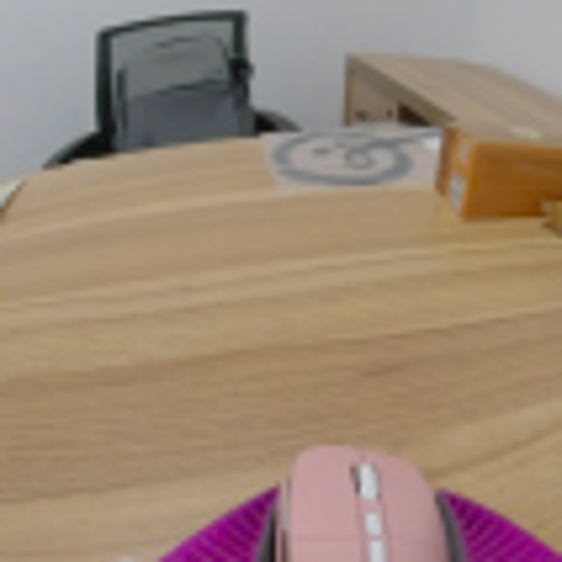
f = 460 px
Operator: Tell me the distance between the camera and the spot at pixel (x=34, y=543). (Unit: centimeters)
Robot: 17.3 cm
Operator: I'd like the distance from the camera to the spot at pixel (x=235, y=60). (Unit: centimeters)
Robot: 110.5 cm
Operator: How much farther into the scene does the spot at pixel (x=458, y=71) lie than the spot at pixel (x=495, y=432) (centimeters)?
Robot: 89.4 cm
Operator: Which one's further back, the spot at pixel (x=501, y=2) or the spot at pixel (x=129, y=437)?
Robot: the spot at pixel (x=501, y=2)
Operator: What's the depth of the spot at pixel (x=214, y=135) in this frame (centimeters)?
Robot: 107.7 cm
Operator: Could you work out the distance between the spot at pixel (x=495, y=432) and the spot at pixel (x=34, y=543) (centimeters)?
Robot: 24.5 cm
